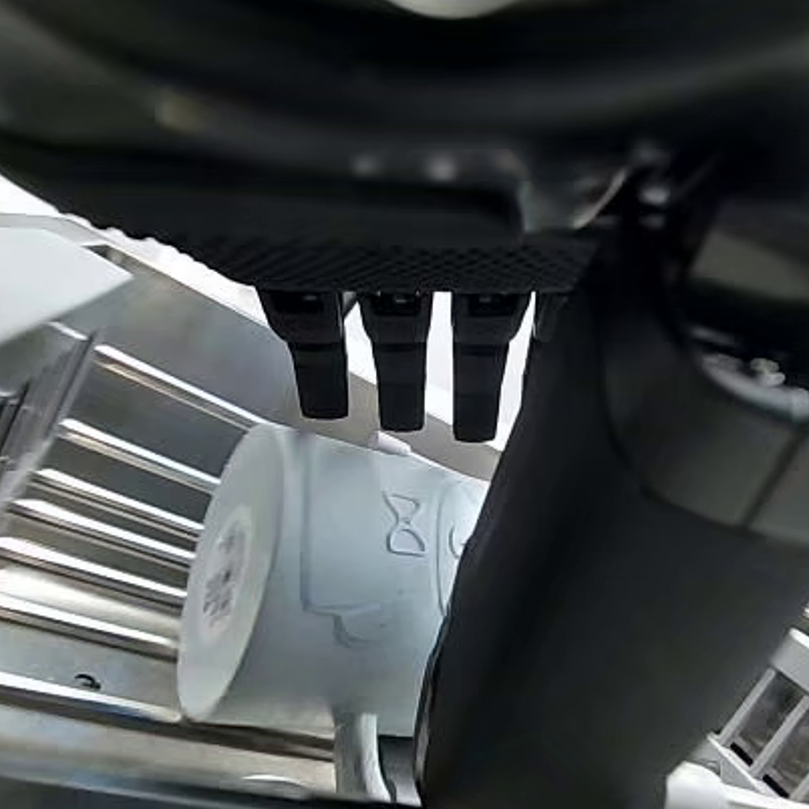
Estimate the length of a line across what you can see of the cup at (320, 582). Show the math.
True size ~ 5.2 cm
Endpoints: (276, 728), (362, 447)
Apparent size = sqrt((362 - 276)**2 + (728 - 447)**2) = 294 px
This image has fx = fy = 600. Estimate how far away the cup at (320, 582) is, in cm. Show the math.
Depth = focal length * true size / apparent size = 600 * 5.2 / 294 = 10.6 cm
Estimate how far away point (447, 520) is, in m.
0.111
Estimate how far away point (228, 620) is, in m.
0.105
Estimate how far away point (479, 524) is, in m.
0.068
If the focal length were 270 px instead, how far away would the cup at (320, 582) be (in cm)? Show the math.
Depth = focal length * true size / apparent size = 270 * 5.2 / 294 = 4.8 cm
